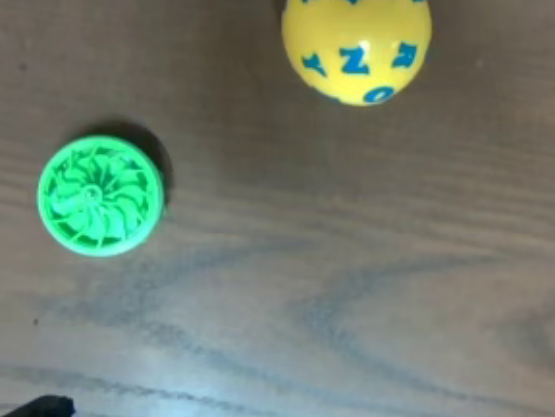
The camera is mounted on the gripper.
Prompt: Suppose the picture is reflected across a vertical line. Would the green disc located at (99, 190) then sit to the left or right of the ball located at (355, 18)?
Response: right

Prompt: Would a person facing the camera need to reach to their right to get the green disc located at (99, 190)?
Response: yes

